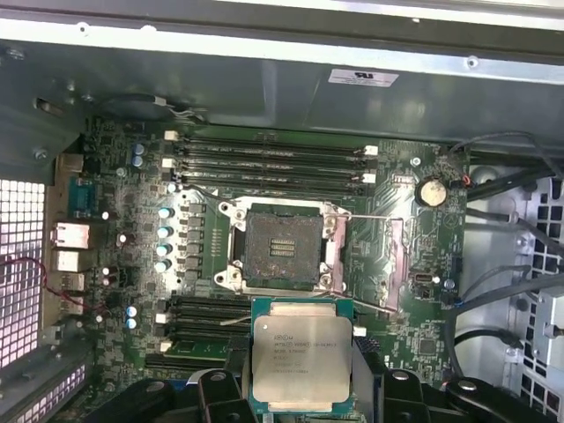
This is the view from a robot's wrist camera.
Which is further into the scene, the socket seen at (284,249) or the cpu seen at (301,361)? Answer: The socket.
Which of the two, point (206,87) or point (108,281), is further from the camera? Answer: Point (108,281).
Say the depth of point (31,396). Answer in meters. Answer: Around 0.208 m.
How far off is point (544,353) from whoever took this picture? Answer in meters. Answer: Around 0.201 m.
